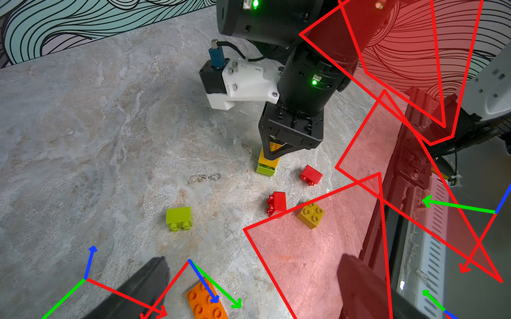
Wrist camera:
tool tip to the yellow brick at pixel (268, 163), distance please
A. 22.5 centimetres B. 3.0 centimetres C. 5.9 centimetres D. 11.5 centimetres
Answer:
A. 22.5 centimetres
